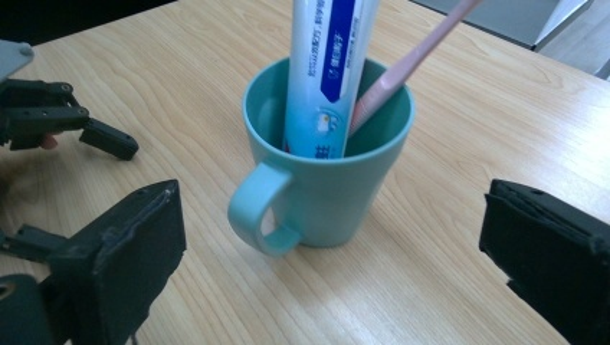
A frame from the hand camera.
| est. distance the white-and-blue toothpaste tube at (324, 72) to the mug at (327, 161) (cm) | 4.9 |
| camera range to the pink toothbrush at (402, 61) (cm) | 15.5 |
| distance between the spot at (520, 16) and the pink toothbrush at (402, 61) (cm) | 154.4 |
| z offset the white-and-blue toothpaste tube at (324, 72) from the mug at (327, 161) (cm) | 2.2 |
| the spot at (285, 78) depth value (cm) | 18.8 |
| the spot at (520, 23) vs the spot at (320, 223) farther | spot at (520, 23) |
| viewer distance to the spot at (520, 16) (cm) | 129.6 |
